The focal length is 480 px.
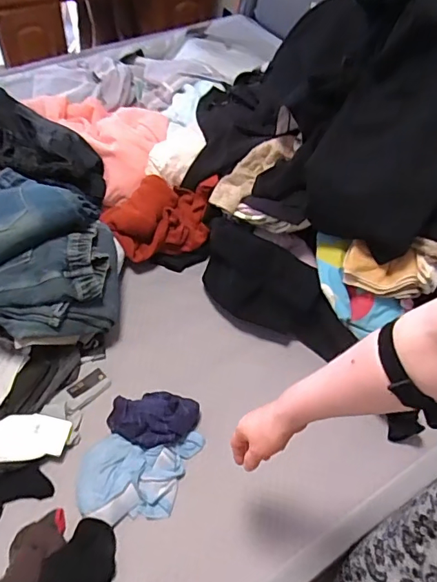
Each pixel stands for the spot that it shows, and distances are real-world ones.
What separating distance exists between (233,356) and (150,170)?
1.662ft

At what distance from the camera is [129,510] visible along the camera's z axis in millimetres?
818

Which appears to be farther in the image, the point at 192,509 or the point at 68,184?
the point at 68,184

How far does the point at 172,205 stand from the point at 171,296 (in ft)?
0.727

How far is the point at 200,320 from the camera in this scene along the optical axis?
44.02 inches

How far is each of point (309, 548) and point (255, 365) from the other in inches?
14.59

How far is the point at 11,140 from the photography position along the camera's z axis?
1.129m

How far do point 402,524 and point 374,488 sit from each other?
0.761 feet

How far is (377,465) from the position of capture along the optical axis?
89.4 centimetres

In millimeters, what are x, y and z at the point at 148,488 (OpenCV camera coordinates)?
(-123, 345, 836)

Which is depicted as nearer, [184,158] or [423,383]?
[423,383]

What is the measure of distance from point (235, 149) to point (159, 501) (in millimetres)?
758

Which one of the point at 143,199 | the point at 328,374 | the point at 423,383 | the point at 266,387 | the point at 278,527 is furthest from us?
the point at 143,199

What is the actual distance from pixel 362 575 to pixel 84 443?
0.515 metres

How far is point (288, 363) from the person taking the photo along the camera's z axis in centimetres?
104.6

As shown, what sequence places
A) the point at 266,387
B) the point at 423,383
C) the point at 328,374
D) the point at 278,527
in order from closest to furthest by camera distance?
the point at 423,383
the point at 328,374
the point at 278,527
the point at 266,387

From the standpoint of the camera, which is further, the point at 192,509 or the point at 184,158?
the point at 184,158

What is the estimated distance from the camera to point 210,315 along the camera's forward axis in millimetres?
1123

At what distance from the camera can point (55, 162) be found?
1.182 m

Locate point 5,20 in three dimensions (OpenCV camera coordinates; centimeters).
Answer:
(-87.4, -111.2, 194.7)

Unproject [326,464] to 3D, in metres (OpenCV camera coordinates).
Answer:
(0.198, 0.320, 0.891)

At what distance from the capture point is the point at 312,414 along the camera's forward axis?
53.9cm

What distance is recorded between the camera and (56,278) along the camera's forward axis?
2.982ft
